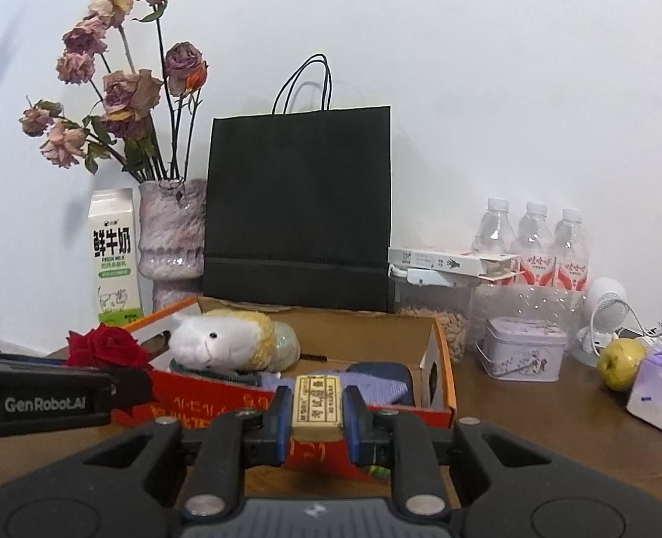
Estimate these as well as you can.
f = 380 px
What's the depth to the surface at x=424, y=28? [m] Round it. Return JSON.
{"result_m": 0.50}
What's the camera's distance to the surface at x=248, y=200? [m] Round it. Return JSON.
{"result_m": 0.48}
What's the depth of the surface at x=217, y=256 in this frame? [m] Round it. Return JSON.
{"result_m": 0.50}
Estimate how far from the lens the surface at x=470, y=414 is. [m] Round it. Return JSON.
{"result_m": 0.34}
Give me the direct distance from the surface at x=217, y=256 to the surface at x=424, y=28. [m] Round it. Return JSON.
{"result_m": 0.48}
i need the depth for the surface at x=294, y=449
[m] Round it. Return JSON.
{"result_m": 0.25}
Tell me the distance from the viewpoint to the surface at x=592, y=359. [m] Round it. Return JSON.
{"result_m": 0.45}
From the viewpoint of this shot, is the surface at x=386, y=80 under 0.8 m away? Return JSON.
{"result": true}
